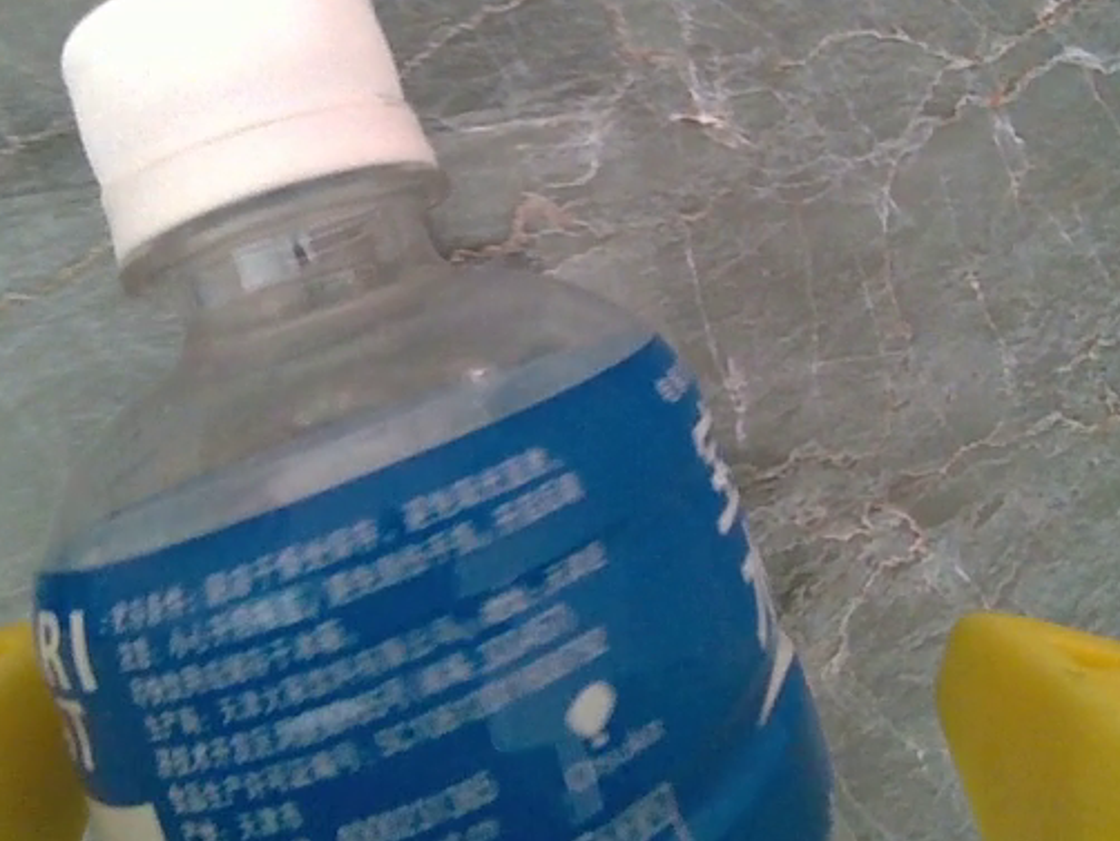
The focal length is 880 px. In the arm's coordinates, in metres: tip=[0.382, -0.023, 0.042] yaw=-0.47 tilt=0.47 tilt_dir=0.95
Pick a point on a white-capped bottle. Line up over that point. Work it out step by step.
White-capped bottle: at (400, 590)
Spot straight below the gripper: (530, 653)
Gap right in the image ≈ -0.011 m
Gap up in the image ≈ 0.016 m
Image right, in the arm's axes = (cos(yaw), sin(yaw)) = (cos(-0.47), sin(-0.47)) = (0.892, -0.453)
Image up, in the arm's axes = (-sin(yaw), cos(yaw)) = (0.453, 0.892)
Move = gap right × image right + gap up × image up = -0.011 × (0.892, -0.453) + 0.016 × (0.453, 0.892) = (-0.003, 0.019) m
Target = tip + move = (0.382, -0.023) + (-0.003, 0.019) = (0.379, -0.004) m
Length of the move = √((-0.003)² + 0.019²) = 0.019 m
Lined up before moving (within 0.02 m)? 0.019 < 0.02, so yes
